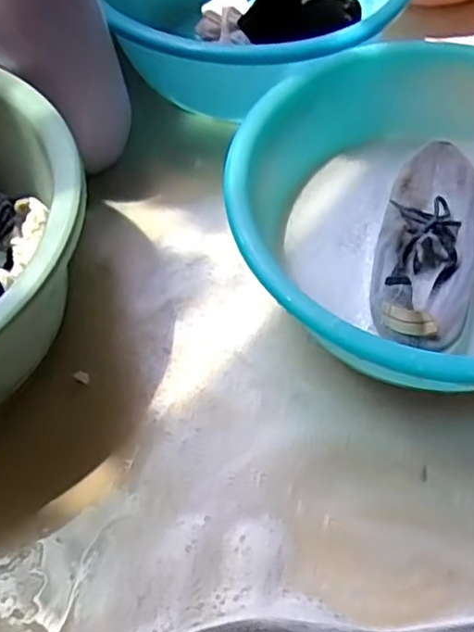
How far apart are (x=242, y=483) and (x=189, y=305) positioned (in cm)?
19.0

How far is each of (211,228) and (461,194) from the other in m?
0.257

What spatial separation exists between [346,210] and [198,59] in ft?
0.666

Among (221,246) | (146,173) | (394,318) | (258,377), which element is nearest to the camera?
(394,318)

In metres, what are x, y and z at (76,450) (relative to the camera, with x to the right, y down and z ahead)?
(-0.130, 0.114, 0.555)

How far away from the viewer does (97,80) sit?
67.0 centimetres

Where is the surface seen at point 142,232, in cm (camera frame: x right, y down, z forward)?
(-9.3, -8.5, 69.2)

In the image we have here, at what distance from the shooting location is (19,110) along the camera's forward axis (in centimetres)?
59.7

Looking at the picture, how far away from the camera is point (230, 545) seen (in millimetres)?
499

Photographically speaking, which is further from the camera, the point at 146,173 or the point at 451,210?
the point at 146,173

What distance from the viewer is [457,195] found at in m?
0.612

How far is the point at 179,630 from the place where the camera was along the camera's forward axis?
467 millimetres

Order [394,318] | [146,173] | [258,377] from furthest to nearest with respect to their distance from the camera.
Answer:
[146,173]
[258,377]
[394,318]

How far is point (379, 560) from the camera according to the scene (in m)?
0.484

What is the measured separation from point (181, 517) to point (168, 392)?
0.116 meters

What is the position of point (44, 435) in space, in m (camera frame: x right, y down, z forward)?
(-0.157, 0.101, 0.560)

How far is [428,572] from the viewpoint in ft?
1.558

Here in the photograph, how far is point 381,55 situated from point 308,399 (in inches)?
13.25

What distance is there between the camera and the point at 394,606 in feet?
1.520

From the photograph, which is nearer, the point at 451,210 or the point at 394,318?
the point at 394,318

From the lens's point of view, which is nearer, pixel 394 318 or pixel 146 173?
pixel 394 318

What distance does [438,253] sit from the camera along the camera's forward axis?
1.887ft

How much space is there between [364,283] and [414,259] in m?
0.051
